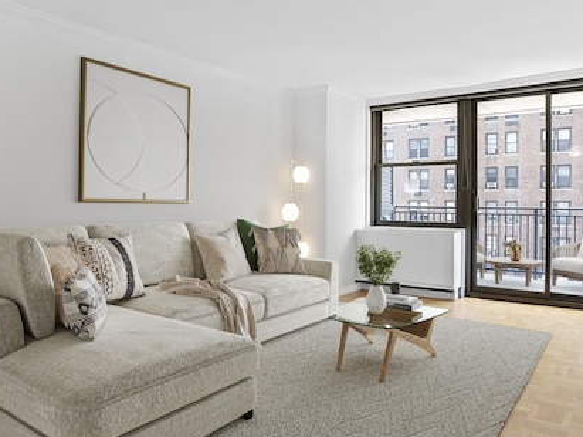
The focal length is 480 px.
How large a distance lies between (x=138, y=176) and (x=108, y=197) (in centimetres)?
31

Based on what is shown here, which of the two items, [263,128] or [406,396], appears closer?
[406,396]

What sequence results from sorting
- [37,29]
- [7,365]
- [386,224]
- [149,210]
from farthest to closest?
[386,224]
[149,210]
[37,29]
[7,365]

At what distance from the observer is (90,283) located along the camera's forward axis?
2.37 metres

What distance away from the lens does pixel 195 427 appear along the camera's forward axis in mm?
2114

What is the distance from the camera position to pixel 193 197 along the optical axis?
445cm

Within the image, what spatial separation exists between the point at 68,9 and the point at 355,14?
6.36 feet

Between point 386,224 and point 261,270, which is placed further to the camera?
point 386,224

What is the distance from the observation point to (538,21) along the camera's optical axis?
337cm

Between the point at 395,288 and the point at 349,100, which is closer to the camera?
the point at 395,288

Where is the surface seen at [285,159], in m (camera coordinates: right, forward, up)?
(-0.06, 5.54, 0.68)

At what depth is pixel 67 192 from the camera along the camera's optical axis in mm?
3520

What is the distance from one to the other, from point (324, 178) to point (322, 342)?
219 centimetres

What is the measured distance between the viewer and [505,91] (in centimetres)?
519

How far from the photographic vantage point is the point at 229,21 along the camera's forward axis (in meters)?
3.44

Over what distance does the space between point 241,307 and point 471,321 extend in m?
2.26

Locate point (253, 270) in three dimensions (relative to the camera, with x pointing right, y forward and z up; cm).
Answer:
(-34, 438, -46)

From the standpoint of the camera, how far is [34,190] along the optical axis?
333 centimetres

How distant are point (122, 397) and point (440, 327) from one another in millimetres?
3040

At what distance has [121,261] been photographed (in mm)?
3131

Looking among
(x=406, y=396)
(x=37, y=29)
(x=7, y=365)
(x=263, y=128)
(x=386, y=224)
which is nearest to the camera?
(x=7, y=365)

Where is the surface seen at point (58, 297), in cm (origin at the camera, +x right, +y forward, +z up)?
(-113, 239, -38)

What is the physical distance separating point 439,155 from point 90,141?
12.8 ft
